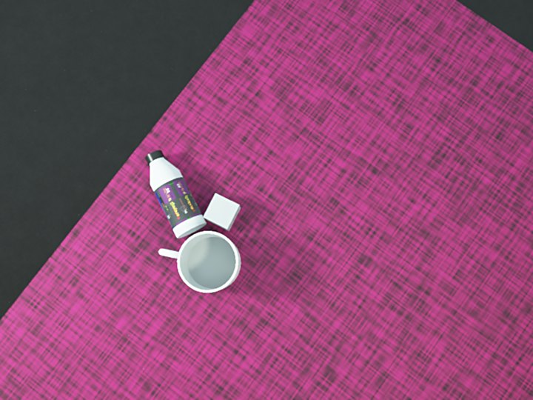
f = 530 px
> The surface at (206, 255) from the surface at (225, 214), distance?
roughly 82 mm
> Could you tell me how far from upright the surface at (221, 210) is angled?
roughly 90 deg
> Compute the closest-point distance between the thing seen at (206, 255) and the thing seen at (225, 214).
roughly 13 mm
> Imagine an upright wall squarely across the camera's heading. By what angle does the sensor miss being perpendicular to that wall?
roughly 8 deg
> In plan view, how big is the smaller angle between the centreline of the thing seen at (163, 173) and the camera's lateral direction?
roughly 62 deg
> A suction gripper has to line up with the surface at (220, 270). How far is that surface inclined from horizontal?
roughly 0 deg
